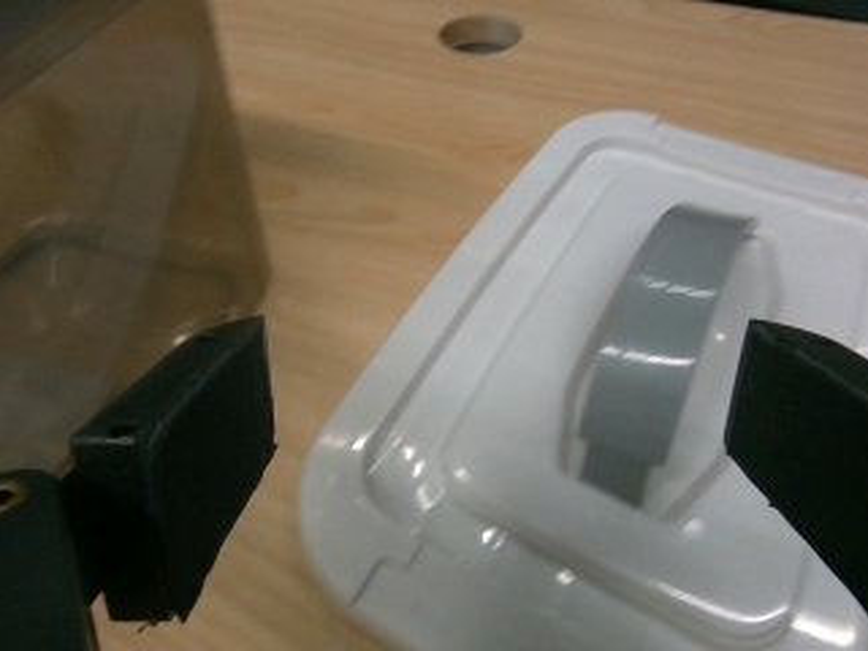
### Is the grey handle narrow enough relative to a 1.5 cm gripper opening? Yes or no?
no

### Would a person carrying the lid over to the grey handle have to move it toward the right or the left side of the photo?
right

### In the image, to move the lid to the grey handle, is the direction down or up?
up

